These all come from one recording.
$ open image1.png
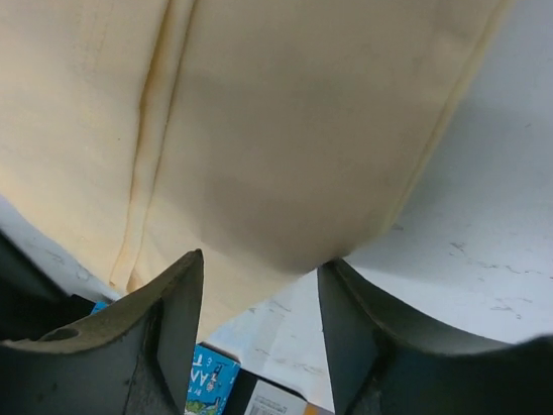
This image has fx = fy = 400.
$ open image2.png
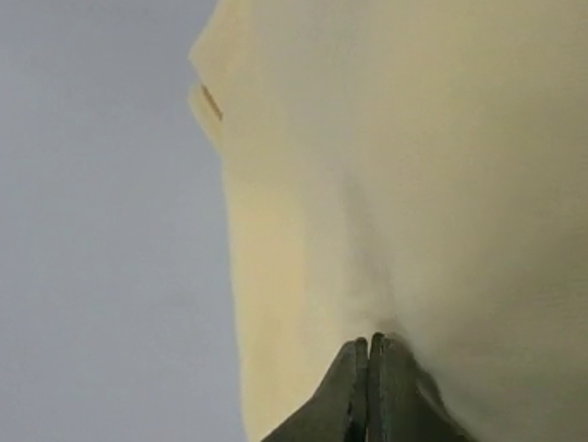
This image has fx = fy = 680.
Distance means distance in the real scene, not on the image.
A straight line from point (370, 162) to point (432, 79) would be 3 centimetres long.
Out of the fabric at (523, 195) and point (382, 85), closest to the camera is the fabric at (523, 195).
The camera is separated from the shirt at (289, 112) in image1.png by 10 centimetres.
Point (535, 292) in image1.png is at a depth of 12 centimetres.
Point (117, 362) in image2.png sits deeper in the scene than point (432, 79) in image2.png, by 32 centimetres.
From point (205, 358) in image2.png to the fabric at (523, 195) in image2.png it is 38 centimetres.
